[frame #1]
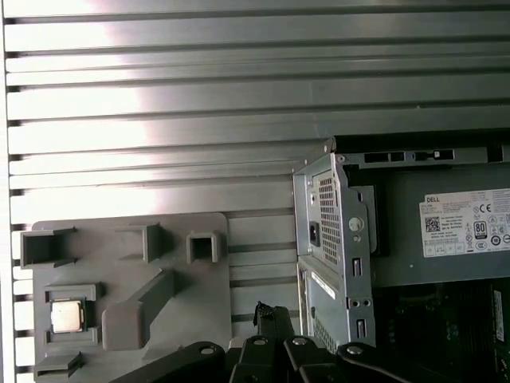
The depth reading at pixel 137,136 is 14 in.
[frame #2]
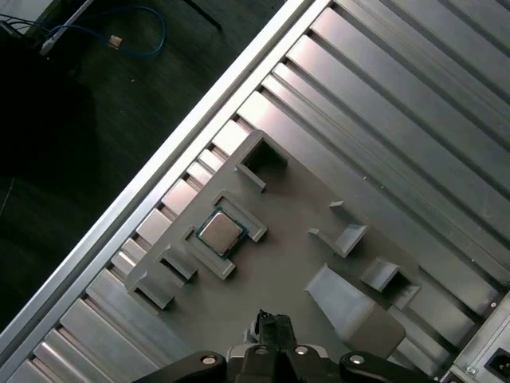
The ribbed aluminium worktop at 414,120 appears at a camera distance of 13 in.
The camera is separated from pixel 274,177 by 12 in.
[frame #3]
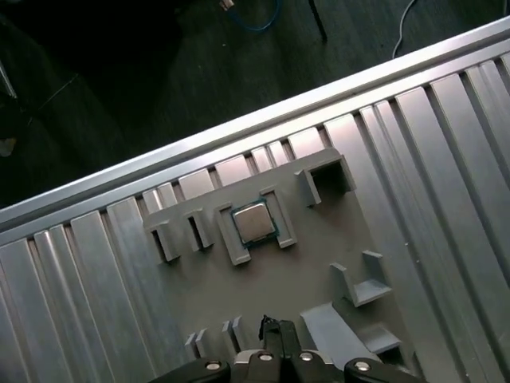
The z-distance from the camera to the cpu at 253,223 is 12 in.
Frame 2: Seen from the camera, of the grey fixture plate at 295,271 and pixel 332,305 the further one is the grey fixture plate at 295,271.
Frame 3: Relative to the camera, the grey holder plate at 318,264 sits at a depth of 12 in.
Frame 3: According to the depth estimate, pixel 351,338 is 9 in from the camera.
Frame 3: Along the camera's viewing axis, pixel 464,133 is 13 in out.
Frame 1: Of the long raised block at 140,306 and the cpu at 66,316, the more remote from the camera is the cpu.
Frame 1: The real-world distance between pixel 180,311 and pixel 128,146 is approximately 8 in.
